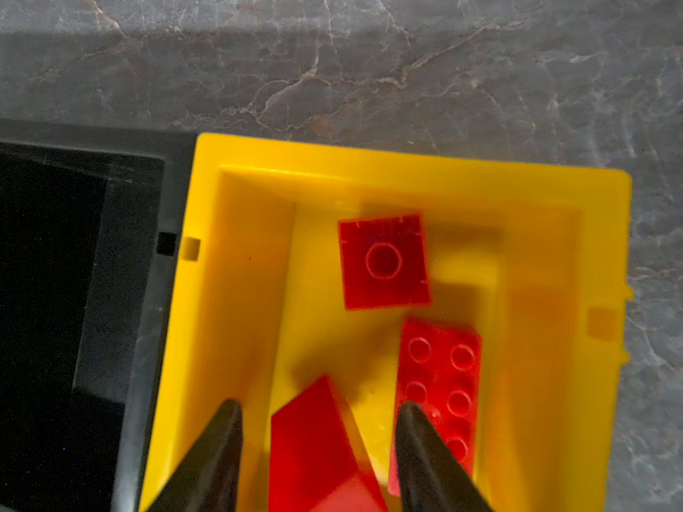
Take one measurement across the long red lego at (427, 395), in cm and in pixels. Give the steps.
Real size ≈ 3.0 cm
Edges: (396, 393), (476, 399)
Apparent size = √((476 - 396)² + (399 - 393)²) = 80 px
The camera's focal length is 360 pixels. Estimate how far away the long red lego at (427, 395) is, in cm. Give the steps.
Distance = focal length × real size / apparent size = 360 × 3.0 / 80 = 13.5 cm
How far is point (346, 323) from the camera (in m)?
0.171
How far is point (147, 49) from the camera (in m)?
0.221
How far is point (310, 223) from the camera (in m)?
0.178
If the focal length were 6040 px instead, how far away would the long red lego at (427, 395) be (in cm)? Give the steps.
Distance = focal length × real size / apparent size = 6040 × 3.0 / 80 = 226.5 cm
